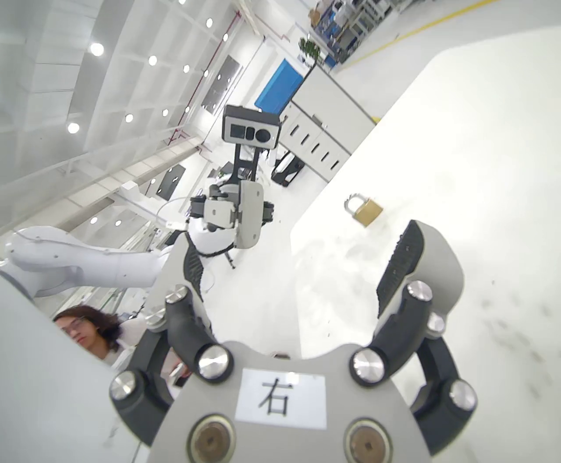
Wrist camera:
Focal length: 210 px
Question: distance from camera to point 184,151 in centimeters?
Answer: I'd say 533 cm.

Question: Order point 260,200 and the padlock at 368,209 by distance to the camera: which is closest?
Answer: Looks like point 260,200.

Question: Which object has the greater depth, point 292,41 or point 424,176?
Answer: That's point 292,41.

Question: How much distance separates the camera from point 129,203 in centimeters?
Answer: Its depth is about 417 cm.

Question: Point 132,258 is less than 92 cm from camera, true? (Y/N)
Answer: Y

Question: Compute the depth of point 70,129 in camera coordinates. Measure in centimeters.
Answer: Roughly 293 cm.

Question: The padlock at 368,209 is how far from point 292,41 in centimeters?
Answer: Roughly 616 cm.

